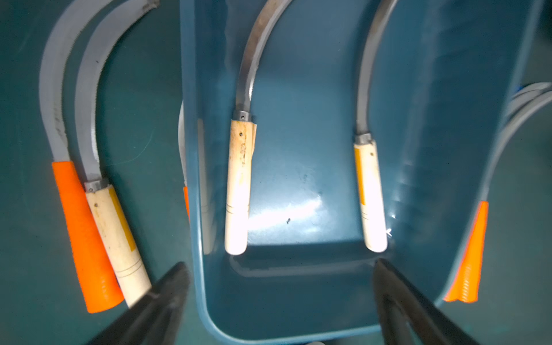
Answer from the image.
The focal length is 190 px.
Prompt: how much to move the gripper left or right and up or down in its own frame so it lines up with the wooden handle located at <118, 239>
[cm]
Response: left: 14.9 centimeters, down: 5.1 centimeters

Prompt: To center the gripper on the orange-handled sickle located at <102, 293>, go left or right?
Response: left

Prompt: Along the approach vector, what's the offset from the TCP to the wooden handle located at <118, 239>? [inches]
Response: 2.9 inches

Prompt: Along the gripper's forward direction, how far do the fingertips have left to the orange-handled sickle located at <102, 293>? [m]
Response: 0.058 meters

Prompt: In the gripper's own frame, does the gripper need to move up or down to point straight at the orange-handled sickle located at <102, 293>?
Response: down

